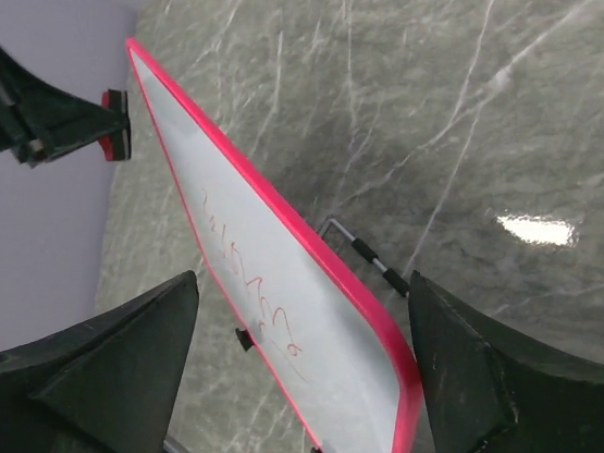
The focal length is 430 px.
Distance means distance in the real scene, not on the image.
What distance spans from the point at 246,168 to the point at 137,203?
0.609m

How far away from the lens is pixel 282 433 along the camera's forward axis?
17.14 inches

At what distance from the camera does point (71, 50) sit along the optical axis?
0.805m

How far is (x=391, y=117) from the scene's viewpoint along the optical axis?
1.262 ft

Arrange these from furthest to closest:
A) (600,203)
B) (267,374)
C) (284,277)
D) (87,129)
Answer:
1. (267,374)
2. (87,129)
3. (600,203)
4. (284,277)

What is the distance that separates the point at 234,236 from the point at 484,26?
254 mm

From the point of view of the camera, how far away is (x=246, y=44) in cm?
56.3

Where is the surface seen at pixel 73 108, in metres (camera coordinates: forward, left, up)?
(0.406, 0.214, 0.111)

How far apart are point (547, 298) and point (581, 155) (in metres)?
0.097

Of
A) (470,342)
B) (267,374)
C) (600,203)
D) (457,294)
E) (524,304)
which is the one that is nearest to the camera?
(470,342)

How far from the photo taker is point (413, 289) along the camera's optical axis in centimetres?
14.1

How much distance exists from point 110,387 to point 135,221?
702 mm

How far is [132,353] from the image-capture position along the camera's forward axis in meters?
0.098

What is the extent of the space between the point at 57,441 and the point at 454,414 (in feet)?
0.262

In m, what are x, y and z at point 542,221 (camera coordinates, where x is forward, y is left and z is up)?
(0.284, -0.164, 0.003)

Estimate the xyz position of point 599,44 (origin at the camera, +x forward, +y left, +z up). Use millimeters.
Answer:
(273, -196, 120)

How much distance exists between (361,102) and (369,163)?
0.063m

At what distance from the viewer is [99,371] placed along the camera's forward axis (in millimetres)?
84

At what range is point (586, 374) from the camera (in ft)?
0.207

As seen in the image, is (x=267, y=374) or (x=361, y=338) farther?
(x=267, y=374)

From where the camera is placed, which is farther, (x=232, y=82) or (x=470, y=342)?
(x=232, y=82)

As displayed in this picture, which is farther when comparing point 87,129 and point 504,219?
point 87,129

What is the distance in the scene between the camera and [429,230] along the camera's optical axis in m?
0.344
